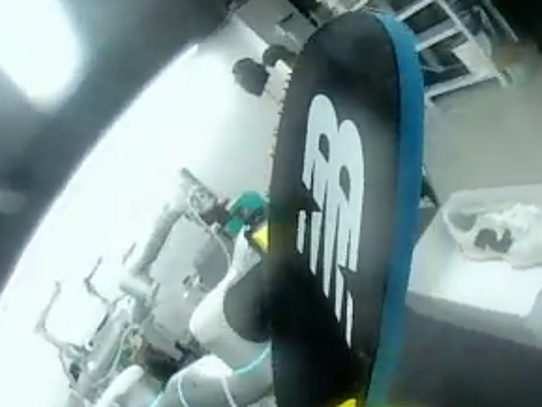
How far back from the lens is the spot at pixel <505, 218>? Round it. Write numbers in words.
Two feet.
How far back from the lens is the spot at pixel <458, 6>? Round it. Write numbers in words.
Ten feet.
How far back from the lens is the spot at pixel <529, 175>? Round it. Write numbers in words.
Seven feet.
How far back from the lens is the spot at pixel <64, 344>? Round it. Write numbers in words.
Six feet.
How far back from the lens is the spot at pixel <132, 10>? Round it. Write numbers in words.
Fourteen feet.
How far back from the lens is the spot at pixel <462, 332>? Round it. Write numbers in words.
Two feet.
